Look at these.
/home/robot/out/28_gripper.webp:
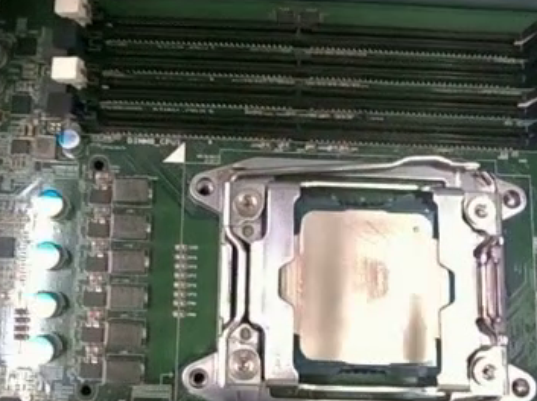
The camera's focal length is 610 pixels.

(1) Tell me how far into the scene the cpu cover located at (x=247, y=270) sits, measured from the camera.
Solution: about 17.4 cm
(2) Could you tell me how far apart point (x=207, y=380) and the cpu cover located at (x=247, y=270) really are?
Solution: about 3.3 cm
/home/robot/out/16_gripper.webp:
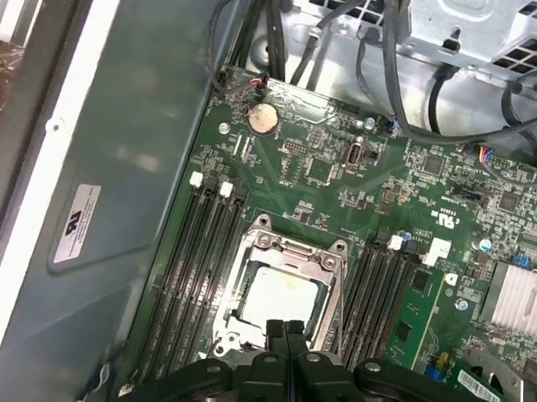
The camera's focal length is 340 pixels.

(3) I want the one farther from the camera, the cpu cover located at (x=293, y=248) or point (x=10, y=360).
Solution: the cpu cover located at (x=293, y=248)
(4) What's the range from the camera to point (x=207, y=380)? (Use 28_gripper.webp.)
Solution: about 17.1 cm
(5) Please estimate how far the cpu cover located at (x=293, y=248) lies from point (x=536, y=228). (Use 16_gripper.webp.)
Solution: about 17.0 cm
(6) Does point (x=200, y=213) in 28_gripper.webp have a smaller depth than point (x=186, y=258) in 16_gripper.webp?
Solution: yep
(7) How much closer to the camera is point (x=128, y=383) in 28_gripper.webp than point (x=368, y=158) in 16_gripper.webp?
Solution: 6.9 cm
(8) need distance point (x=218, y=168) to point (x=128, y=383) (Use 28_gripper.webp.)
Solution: about 6.7 cm
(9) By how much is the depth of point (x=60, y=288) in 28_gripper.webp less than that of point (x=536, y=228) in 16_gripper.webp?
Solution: 6.7 cm
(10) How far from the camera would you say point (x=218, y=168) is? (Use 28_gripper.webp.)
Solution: about 18.2 cm
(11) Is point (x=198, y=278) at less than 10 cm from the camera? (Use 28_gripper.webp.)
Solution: nope
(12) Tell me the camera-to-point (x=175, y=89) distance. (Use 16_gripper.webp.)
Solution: about 17.8 cm
